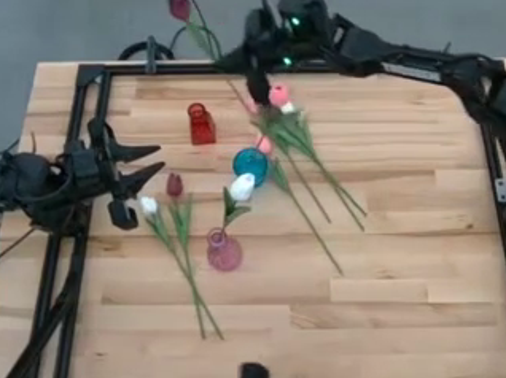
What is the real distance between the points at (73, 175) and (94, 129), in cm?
8.0
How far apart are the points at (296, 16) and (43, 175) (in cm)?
44.7
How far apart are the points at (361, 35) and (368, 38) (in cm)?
1.3
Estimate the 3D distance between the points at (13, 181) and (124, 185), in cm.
15.4
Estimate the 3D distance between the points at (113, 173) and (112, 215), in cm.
7.7
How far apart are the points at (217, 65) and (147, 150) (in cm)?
19.9
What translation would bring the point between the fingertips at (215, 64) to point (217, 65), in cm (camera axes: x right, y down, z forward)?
0.4, 0.4, -0.5
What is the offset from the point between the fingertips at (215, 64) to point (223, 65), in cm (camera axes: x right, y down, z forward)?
1.6, 0.4, -1.0
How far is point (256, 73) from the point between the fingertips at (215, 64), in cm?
11.7
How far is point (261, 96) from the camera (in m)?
0.842
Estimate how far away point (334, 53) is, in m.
0.820
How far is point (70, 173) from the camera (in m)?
0.797
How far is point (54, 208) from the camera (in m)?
0.804
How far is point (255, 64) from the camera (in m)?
0.875
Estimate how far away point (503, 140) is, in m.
0.811
